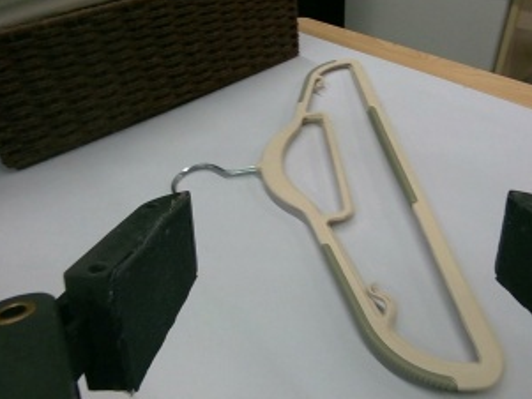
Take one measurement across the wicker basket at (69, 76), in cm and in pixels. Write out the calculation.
True size ≈ 12.1 cm
Opposite edges: (110, 1), (146, 118)
Apparent size = √((146 - 110)² + (118 - 1)²) = 122 px
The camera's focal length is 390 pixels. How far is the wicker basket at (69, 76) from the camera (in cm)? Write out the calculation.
Depth = focal length × true size / apparent size = 390 × 12.1 / 122 = 38.7 cm
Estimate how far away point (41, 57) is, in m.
0.352
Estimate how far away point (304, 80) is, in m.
0.492
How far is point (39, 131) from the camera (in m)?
0.376
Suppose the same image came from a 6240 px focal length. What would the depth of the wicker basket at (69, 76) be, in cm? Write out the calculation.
Depth = focal length × true size / apparent size = 6240 × 12.1 / 122 = 618.9 cm
